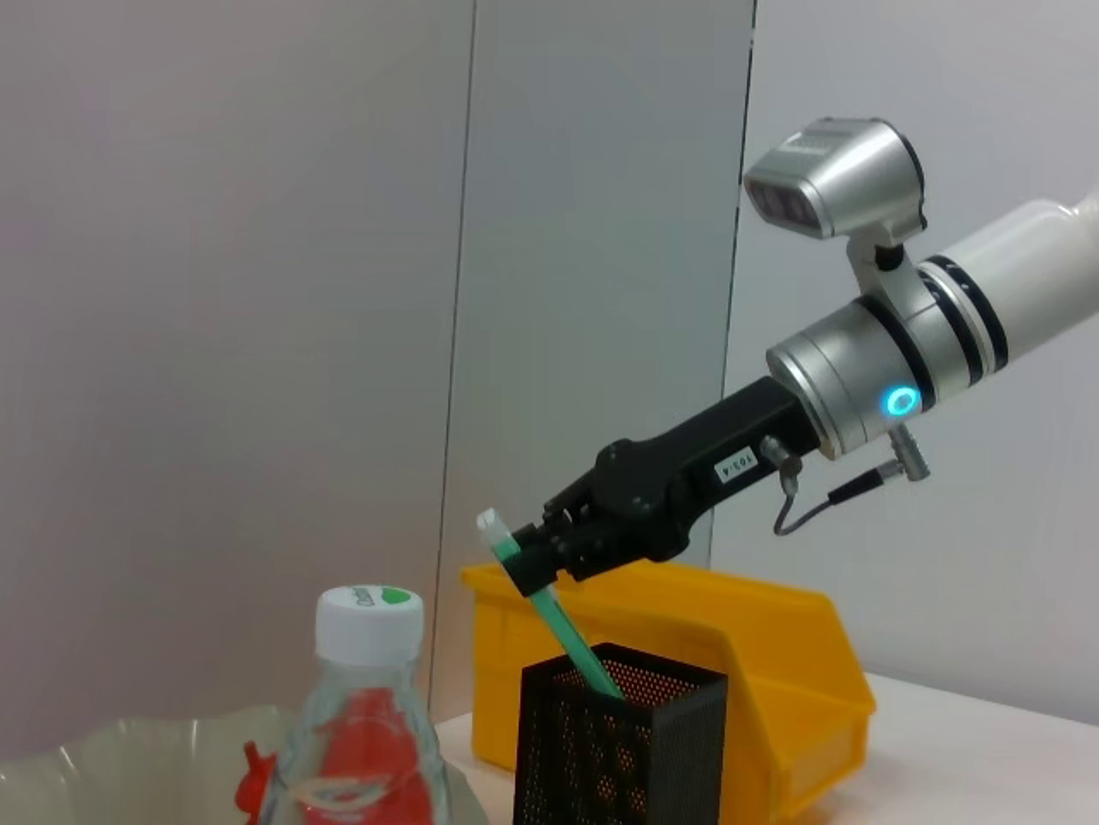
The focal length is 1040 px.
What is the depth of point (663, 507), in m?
0.445
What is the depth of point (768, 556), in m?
1.010
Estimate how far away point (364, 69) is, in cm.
61.2
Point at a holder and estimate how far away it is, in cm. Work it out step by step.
Position in the image: (617, 741)
Edge pixels: (519, 734), (723, 734)
Apparent size = 723 - 519 = 204 px
Actual size ~ 9.6 cm
Depth = focal length * actual size / apparent size = 1040 * 9.6 / 204 = 48.9 cm
